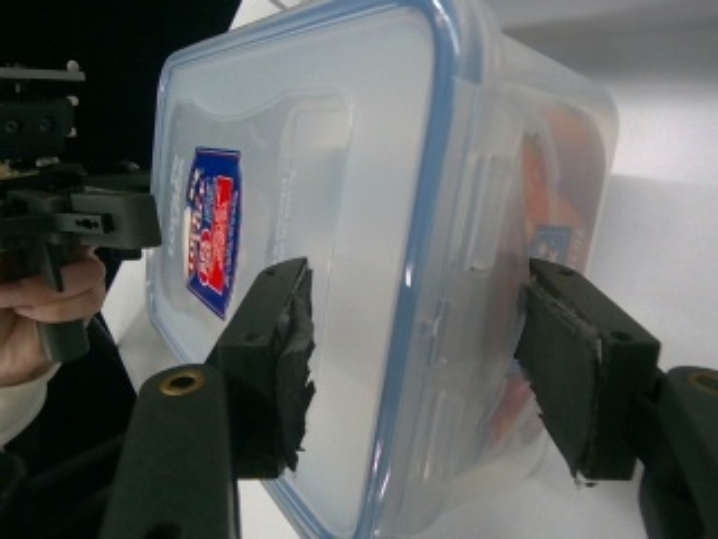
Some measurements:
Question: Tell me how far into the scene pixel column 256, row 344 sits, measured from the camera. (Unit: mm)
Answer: 69

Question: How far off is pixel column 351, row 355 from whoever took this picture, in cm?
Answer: 9.2

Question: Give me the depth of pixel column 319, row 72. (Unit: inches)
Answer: 4.4

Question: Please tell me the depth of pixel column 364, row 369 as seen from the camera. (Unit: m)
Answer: 0.089

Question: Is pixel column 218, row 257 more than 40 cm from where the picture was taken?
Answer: No.

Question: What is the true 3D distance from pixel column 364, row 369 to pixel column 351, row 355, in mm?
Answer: 5

